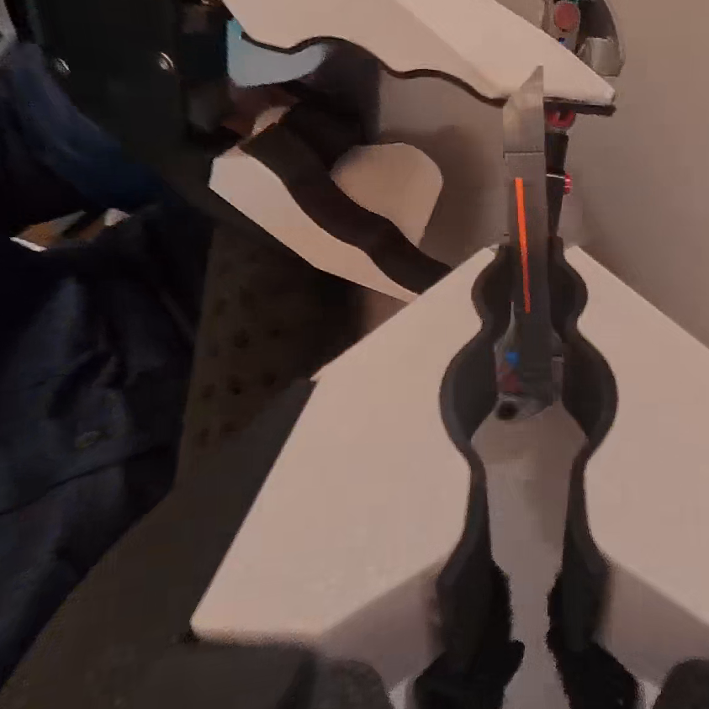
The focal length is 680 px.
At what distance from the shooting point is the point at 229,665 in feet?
0.220

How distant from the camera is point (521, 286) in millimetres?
141

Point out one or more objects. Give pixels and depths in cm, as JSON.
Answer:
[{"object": "utility knife", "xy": [530, 198], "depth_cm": 12.9}]

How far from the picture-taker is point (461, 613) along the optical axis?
75 millimetres

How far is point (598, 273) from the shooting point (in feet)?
0.364

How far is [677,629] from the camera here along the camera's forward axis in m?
0.061

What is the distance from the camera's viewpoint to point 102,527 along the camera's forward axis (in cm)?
37.7

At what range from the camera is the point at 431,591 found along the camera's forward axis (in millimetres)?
70
